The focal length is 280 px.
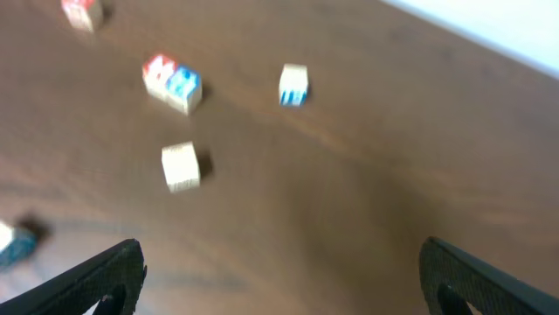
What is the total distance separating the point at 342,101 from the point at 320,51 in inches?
3.60

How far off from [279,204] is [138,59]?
25.5cm

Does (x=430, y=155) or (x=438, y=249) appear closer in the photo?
(x=438, y=249)

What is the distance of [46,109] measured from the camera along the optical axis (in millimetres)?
306

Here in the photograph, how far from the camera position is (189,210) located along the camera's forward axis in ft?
0.947

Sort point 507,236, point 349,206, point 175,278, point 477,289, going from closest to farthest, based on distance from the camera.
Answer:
point 477,289
point 175,278
point 349,206
point 507,236

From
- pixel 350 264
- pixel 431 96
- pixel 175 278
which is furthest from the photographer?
pixel 431 96

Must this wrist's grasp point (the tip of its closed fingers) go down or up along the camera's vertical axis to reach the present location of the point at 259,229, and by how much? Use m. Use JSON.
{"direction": "down", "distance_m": 0.041}

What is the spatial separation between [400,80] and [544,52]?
1.009 feet

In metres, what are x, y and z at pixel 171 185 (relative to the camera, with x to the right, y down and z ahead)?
(-0.105, 0.029, 0.282)

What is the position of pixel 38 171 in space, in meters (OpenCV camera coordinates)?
(-0.236, 0.015, 0.278)

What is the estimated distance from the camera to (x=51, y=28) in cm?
35.3

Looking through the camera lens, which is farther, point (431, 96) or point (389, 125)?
point (431, 96)

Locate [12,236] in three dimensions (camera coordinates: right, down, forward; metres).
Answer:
(-0.217, 0.066, 0.231)

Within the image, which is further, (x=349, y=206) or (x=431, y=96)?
(x=431, y=96)

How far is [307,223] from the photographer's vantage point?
305 mm

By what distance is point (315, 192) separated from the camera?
323mm

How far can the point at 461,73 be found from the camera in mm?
462

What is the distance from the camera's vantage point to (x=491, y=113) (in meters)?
0.434

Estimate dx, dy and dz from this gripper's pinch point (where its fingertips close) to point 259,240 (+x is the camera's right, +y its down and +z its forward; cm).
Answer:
(-1.7, 5.0, 19.4)

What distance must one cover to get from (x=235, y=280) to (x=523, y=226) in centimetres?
36.3

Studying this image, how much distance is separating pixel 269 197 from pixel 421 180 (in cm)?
19.7

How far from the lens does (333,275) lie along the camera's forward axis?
0.287m

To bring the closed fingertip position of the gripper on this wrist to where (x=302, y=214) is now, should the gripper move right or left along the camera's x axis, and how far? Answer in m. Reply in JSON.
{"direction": "right", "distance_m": 0.028}

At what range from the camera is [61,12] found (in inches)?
14.41

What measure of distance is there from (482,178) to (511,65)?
0.871 feet

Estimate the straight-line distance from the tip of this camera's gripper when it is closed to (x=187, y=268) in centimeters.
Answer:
20.3
